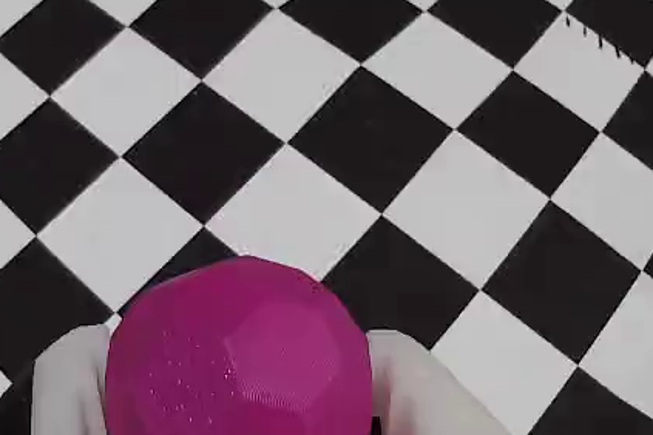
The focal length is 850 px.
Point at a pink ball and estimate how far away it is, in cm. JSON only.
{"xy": [240, 366], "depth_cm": 9.8}
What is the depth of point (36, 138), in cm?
14.5
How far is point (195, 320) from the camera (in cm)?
10.3
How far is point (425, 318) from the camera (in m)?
0.128
